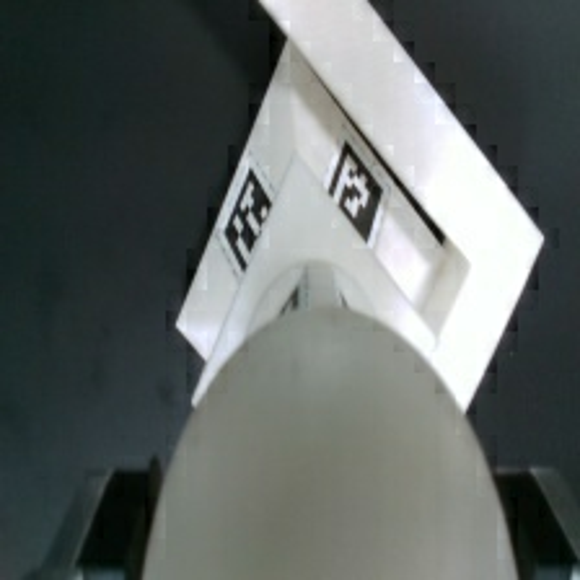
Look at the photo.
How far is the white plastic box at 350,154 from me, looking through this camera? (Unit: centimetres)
16.7

